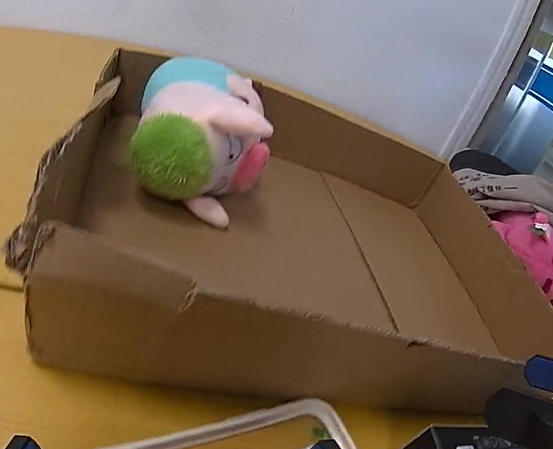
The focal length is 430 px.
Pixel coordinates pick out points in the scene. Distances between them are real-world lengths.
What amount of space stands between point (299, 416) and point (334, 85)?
3.035 ft

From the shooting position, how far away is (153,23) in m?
0.837

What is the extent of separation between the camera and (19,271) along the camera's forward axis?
0.140 meters

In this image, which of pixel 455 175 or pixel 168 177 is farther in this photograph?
pixel 455 175

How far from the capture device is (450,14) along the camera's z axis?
0.946 metres

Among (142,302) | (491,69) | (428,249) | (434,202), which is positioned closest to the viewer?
(142,302)

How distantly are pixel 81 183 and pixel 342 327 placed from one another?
0.687 feet

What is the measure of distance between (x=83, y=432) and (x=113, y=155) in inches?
10.27

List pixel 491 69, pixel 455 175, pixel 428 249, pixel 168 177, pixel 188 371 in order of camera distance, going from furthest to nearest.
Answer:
pixel 491 69
pixel 455 175
pixel 428 249
pixel 168 177
pixel 188 371

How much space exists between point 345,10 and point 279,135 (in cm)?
59.9

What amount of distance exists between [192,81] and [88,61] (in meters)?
0.397

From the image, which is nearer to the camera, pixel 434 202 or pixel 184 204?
pixel 184 204

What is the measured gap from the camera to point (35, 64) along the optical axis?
0.546 m

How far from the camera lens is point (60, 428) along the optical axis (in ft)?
0.521

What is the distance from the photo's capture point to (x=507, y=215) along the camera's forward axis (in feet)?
2.415

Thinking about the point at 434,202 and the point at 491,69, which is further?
the point at 491,69

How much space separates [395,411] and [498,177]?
2.153 feet

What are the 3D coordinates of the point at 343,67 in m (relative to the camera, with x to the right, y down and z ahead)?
(0.178, -0.389, 0.994)

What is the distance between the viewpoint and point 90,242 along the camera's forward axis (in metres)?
0.140

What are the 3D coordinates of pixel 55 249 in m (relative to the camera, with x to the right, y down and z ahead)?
(-0.079, 0.006, 0.139)

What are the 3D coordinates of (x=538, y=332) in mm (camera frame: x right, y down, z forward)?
(278, 88, 371)

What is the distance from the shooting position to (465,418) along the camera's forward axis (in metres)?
0.296

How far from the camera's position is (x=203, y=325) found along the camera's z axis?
0.531 ft
